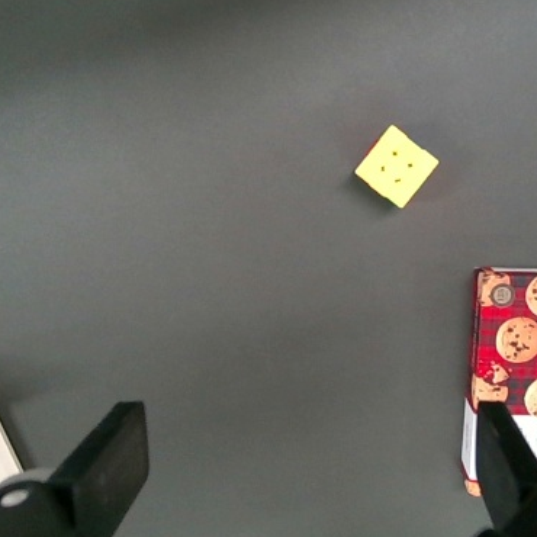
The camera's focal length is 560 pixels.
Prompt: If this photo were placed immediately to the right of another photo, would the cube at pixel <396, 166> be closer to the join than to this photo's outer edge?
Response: no

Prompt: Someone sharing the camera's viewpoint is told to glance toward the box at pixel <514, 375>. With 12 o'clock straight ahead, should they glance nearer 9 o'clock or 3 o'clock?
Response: 3 o'clock

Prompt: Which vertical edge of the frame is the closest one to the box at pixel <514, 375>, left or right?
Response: right

